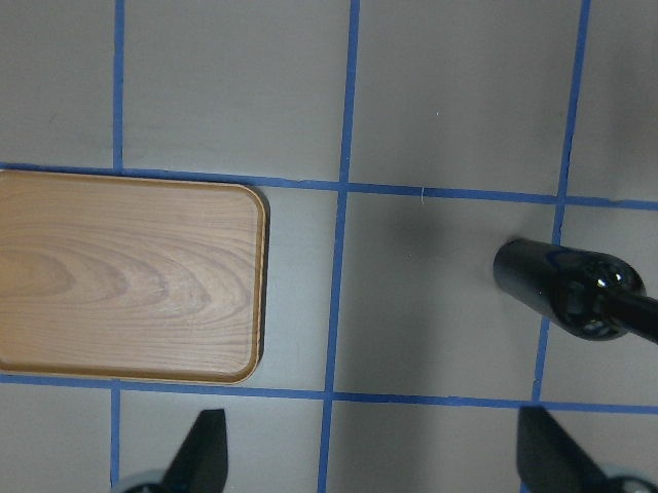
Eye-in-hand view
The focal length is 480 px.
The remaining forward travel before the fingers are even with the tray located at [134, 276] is 0.36 meters.
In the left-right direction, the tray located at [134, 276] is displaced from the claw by 0.23 meters left.
